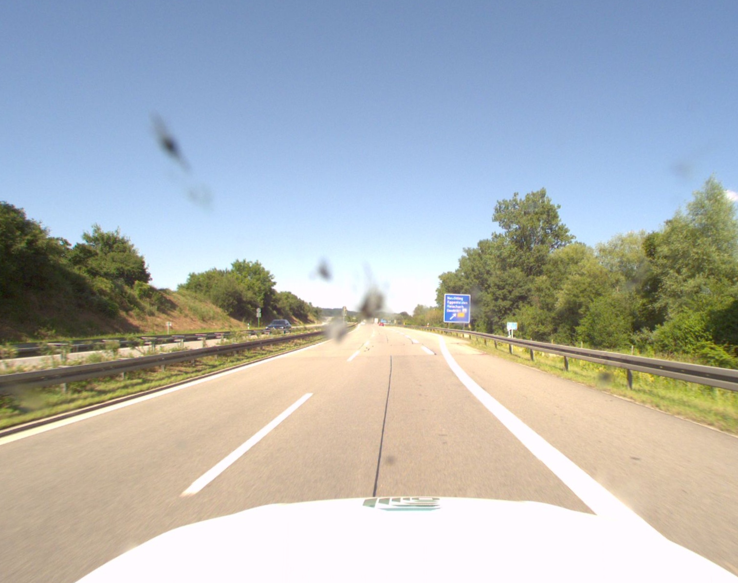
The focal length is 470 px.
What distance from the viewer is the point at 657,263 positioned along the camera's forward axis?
1349 inches

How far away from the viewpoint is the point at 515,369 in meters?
14.0

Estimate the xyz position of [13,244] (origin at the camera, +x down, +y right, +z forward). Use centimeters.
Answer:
(-289, -2249, 3172)

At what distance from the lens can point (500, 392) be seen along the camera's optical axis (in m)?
9.46

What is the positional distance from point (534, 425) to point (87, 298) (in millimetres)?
45064

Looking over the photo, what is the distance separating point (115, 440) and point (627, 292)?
5961cm

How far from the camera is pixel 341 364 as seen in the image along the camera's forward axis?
689 inches

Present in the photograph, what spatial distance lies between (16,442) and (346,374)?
8307mm

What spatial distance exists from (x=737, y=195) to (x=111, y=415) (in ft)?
128

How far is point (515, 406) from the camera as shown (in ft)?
26.5

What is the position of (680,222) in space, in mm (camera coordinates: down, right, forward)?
(-5009, 23127, 33859)

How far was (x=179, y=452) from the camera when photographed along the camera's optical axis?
5.81 metres

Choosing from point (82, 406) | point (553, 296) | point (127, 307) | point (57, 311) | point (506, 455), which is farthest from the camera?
point (553, 296)

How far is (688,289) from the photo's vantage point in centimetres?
3192

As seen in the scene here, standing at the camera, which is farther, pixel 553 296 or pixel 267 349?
pixel 553 296

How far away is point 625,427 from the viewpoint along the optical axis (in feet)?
20.6

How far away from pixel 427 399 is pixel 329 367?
760cm

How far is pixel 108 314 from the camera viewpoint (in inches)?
1664

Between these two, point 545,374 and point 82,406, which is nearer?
point 82,406

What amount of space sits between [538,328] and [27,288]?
181 feet

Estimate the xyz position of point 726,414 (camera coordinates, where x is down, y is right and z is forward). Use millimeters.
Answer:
(1675, 4922, 6118)

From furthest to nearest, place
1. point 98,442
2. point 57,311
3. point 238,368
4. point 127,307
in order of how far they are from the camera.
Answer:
point 127,307 > point 57,311 > point 238,368 > point 98,442

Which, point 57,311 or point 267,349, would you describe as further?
point 57,311
